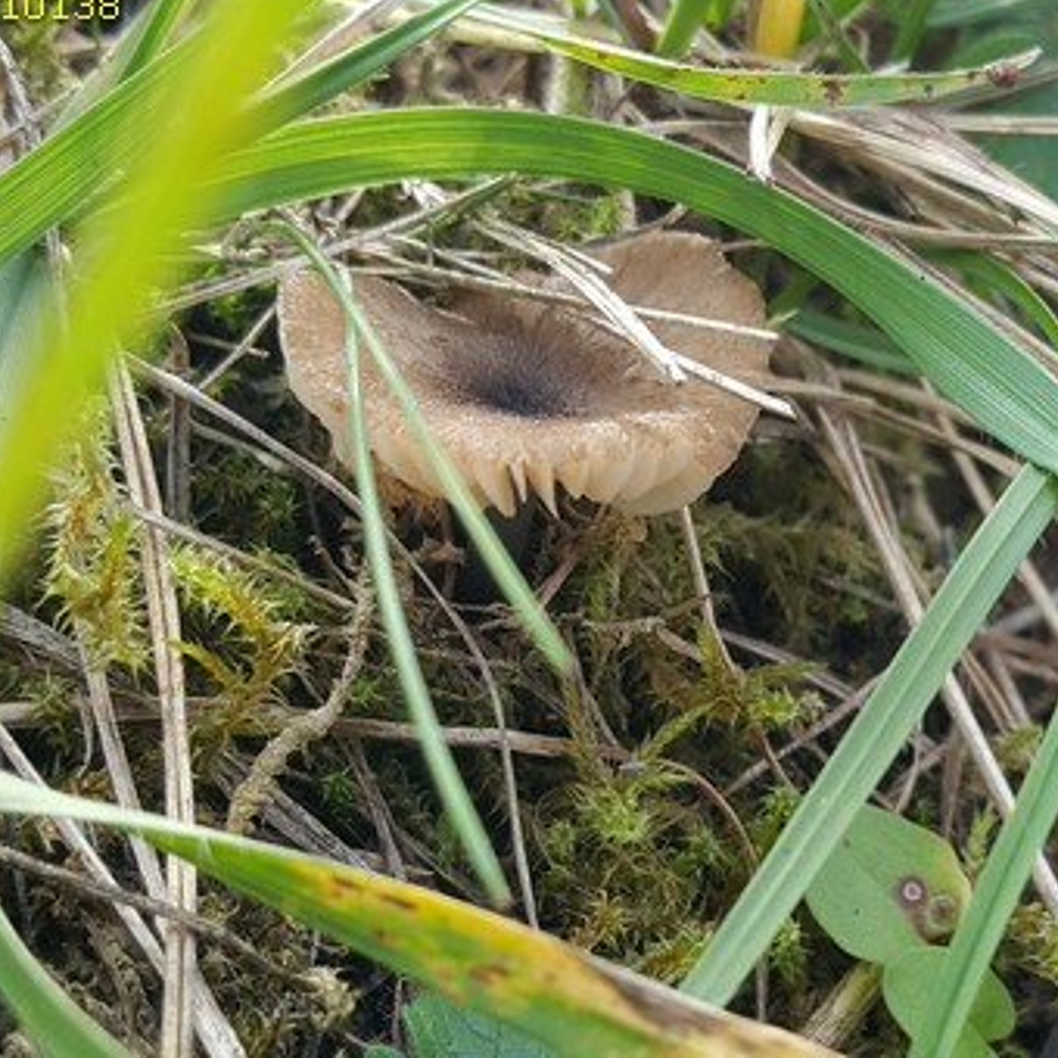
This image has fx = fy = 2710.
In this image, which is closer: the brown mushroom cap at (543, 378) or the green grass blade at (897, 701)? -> The green grass blade
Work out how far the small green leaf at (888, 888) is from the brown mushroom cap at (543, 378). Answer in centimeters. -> ~4 cm
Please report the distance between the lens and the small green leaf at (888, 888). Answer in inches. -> ~7 in
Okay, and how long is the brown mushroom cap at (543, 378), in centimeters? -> ~3 cm
